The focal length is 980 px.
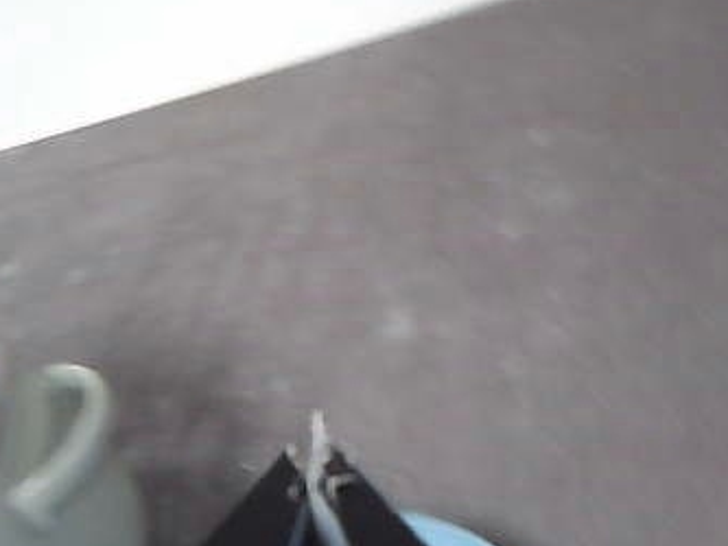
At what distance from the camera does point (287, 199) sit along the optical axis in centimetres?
67.7

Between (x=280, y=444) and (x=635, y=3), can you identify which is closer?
(x=280, y=444)

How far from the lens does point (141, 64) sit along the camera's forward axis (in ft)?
2.826

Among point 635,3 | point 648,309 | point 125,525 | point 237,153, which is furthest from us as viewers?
point 237,153

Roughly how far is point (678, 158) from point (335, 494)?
48.6 centimetres

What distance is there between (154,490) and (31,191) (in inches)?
16.40

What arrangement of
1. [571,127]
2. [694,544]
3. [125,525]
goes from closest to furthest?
[694,544], [125,525], [571,127]

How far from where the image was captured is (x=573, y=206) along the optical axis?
56.0 centimetres

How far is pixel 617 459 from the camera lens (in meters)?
0.428

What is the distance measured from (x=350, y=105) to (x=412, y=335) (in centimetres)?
26.2

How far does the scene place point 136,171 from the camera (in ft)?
2.607

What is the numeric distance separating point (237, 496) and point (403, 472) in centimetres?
8.9

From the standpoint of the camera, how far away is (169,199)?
740mm

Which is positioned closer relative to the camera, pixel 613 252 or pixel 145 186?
pixel 613 252

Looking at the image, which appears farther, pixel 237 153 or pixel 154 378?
pixel 237 153

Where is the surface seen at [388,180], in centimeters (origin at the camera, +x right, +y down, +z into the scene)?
(1.6, -6.1, 64.8)

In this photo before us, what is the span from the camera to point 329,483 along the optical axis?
0.378 ft

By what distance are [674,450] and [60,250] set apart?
0.497 meters

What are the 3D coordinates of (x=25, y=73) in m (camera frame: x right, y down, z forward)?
(-0.308, -0.182, 0.884)

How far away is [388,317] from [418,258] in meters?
0.047

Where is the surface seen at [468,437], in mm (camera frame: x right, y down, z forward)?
(49, 78, 467)

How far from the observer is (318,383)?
533 millimetres

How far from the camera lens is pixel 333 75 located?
78.5cm
